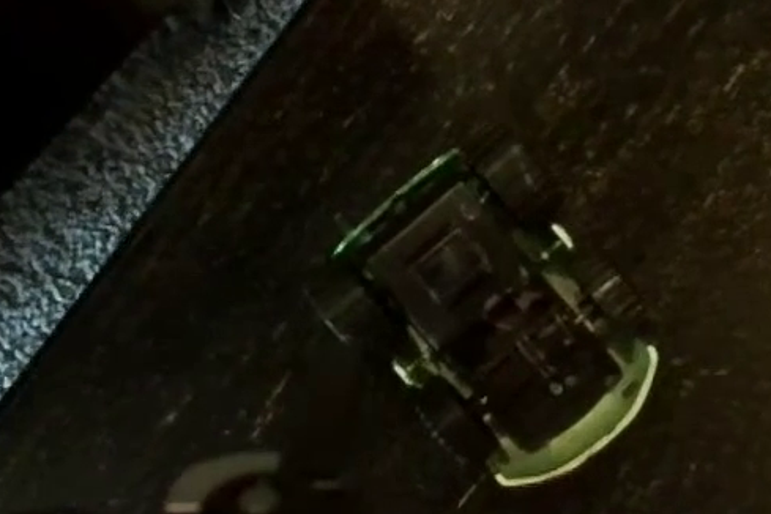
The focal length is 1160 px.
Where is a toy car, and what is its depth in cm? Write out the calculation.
Position in the image: (469, 301)
Edge pixels: (391, 195), (595, 453)
Span in the image = √((595 − 391)² + (453 − 195)²) = 329 px
Actual span ≈ 9.0 cm
Depth = focal length × actual span ÷ span in the image = 1160 × 9.0 ÷ 329 = 31.7 cm
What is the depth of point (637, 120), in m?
0.327
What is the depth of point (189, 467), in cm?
32.5
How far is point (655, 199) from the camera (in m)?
0.328
